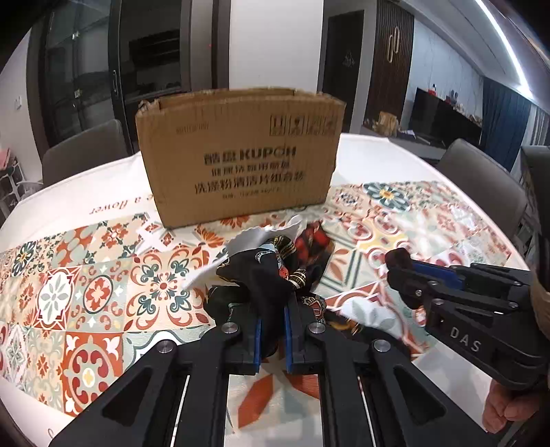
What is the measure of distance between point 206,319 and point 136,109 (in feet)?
11.184

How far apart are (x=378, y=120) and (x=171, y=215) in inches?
107.41

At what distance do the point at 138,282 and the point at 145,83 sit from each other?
363.2cm

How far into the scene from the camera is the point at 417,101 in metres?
1.928

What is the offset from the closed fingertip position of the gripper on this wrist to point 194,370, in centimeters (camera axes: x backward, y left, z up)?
(7.8, 2.4, -0.8)

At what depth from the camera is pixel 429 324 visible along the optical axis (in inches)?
3.03

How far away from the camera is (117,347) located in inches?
5.33

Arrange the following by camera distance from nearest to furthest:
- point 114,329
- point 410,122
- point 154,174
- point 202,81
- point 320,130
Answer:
1. point 114,329
2. point 154,174
3. point 320,130
4. point 202,81
5. point 410,122

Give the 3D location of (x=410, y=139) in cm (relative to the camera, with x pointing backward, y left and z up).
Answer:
(-206.1, -174.7, 118.9)

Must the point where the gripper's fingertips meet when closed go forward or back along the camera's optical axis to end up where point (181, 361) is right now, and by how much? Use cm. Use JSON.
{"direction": "back", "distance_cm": 7.0}

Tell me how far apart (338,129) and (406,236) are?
17.5cm

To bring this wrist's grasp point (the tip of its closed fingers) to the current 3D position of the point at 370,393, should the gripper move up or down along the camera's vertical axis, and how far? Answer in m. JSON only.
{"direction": "down", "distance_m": 0.021}

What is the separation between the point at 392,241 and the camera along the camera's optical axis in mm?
252

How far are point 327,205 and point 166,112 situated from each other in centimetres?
24.3

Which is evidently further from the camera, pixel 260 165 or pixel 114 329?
pixel 260 165

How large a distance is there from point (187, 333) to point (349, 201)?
285mm

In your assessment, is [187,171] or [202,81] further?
[202,81]

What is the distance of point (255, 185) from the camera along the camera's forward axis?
0.801 ft

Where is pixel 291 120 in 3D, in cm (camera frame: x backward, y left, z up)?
(-19.8, -1.9, 11.9)

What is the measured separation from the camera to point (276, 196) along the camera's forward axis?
265mm

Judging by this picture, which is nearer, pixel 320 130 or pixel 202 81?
pixel 320 130

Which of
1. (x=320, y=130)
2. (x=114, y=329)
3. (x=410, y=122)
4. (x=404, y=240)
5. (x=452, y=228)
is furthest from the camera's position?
(x=410, y=122)

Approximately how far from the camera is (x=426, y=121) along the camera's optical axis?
2.134 m

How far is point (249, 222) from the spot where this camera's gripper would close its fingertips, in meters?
0.148

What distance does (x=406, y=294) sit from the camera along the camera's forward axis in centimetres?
12.3

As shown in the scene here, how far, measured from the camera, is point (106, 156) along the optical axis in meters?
0.450

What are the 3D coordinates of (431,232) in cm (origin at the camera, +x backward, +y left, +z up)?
(-27.2, -25.7, 0.3)
